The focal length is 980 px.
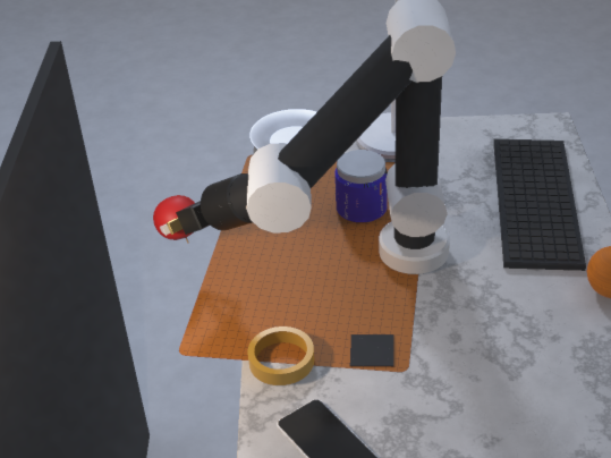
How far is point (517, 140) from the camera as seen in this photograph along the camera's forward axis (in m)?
1.82

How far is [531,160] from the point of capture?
1765 mm

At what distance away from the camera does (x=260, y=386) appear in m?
1.39

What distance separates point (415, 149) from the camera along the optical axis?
1.44 m

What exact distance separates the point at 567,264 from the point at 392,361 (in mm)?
346

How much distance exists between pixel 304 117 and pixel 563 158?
50.2cm

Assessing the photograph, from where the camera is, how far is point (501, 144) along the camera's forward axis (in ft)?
5.93

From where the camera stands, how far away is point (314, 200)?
5.666ft

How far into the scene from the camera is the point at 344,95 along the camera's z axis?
1.34m

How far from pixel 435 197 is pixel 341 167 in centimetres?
21.5

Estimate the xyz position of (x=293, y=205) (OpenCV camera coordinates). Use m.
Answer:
(-0.017, -0.031, 1.330)

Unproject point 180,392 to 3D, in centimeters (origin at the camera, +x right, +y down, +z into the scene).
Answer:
(-33.0, 43.5, 263.0)

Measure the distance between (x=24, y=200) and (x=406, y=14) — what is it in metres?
0.67

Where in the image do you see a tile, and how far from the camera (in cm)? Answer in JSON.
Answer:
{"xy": [372, 350], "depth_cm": 143.2}

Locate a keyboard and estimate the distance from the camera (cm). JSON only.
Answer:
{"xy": [536, 206], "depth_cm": 165.7}

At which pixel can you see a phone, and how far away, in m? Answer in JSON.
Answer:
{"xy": [330, 447], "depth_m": 1.291}

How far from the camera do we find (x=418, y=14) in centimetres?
132.2
